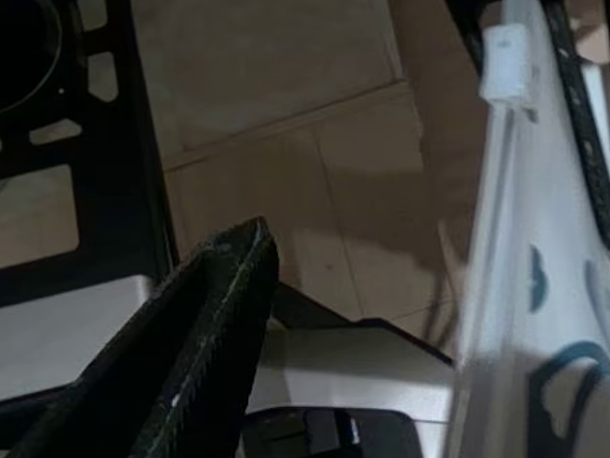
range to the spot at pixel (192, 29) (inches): 51.7
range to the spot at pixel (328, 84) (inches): 47.5
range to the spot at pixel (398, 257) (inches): 42.8
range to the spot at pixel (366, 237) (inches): 43.8
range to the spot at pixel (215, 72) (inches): 50.3
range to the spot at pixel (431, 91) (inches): 13.2
